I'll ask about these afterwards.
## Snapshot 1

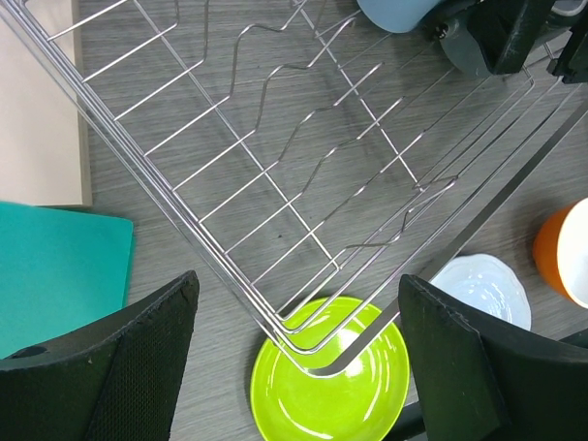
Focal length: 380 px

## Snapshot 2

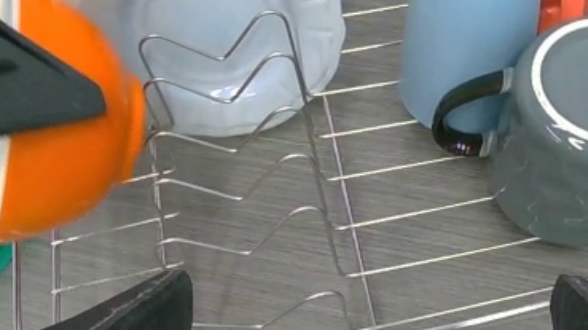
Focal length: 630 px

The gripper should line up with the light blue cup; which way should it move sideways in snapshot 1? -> right
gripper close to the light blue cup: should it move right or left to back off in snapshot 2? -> left
